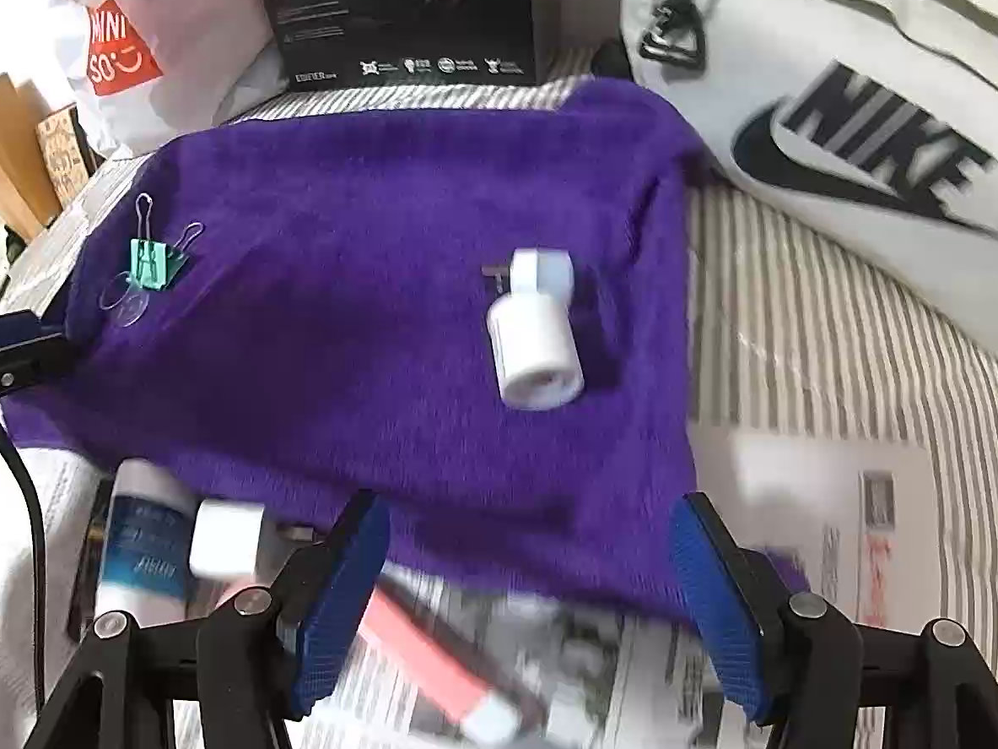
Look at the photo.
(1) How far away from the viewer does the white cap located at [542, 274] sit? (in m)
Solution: Somewhere near 0.194 m.
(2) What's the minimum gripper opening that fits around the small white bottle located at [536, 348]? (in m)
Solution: Approximately 0.028 m.
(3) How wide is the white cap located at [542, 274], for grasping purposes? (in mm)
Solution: About 28 mm across.
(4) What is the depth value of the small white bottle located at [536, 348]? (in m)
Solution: Looks like 0.170 m.
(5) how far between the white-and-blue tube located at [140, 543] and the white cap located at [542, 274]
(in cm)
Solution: 18.0 cm or so.
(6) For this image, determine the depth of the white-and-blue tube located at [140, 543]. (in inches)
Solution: Somewhere near 5.4 in.
